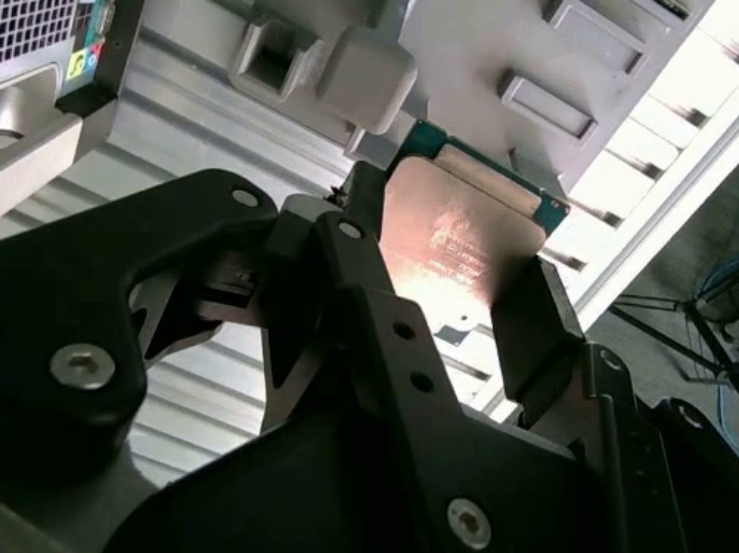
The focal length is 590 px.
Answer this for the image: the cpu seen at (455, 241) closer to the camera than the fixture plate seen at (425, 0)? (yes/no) Yes.
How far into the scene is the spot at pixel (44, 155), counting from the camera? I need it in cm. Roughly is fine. It's about 29 cm away.
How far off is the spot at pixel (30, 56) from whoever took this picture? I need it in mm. The depth is 265 mm.
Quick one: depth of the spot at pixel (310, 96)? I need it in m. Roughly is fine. 0.35 m from the camera.
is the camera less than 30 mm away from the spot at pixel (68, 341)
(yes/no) No.
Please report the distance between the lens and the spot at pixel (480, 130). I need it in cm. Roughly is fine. I'd estimate 35 cm.
